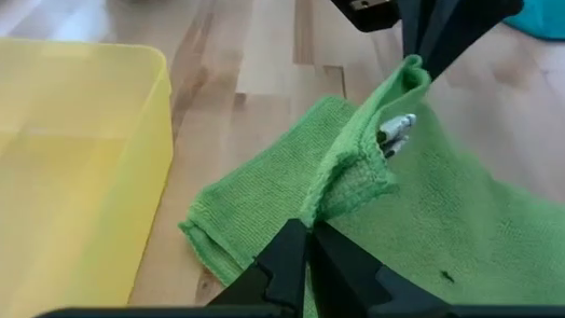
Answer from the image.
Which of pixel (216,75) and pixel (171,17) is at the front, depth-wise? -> pixel (216,75)
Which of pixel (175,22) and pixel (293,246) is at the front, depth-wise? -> pixel (293,246)
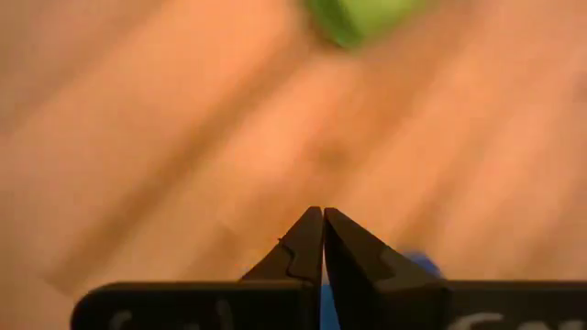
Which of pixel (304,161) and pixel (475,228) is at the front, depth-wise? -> pixel (304,161)
